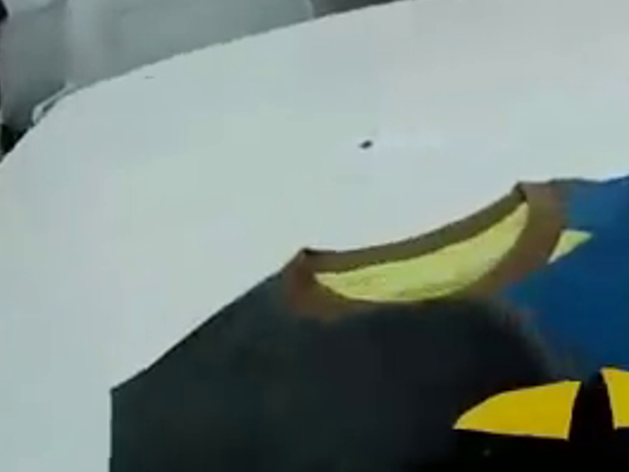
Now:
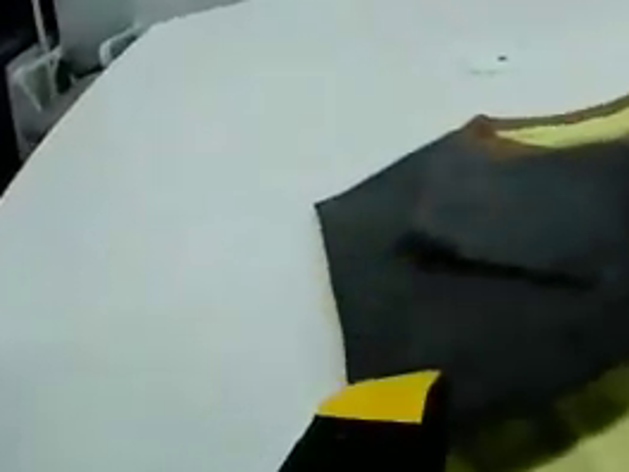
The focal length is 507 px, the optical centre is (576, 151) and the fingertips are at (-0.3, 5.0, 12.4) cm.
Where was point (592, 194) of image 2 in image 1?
[417, 390]
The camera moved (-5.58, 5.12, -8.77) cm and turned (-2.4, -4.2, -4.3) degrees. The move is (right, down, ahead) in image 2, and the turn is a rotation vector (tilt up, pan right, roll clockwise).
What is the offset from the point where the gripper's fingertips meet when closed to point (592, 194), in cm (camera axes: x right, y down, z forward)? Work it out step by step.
Match in image 1: (417, 390)
Lens distortion: too large to triangulate
Depth by eye ≈ 23.4 cm
Right of the camera = (x - centre x) × depth / focal length = (592 - 576) × 23.4 / 507 = 0.7 cm
Down from the camera = (y - centre y) × depth / focal length = (194 - 151) × 23.4 / 507 = 2.0 cm
Offset = (right, down, depth) - fingertips = (0.7, 2.0, 23.4) - (-0.3, 5.0, 12.4) = (1.0, -3.0, 11.0) cm
Between the fingers? no
